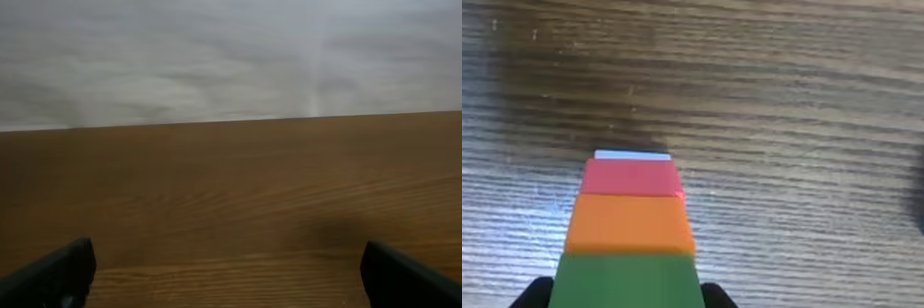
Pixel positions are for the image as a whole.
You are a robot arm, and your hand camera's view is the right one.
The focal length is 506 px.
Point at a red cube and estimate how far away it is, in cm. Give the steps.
Pixel: (632, 176)
Edge pixels: (584, 175), (680, 179)
Size in pixels = √((680 - 584)² + (179 - 175)²) = 96 px
Real size ≈ 2.5 cm
Distance from the camera = focal length · real size / size in pixels = 506 · 2.5 / 96 = 13.2 cm
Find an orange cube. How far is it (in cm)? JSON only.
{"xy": [632, 225], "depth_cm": 10.5}
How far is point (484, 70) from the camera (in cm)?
16.5
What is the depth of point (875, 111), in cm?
17.0
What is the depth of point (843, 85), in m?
0.167
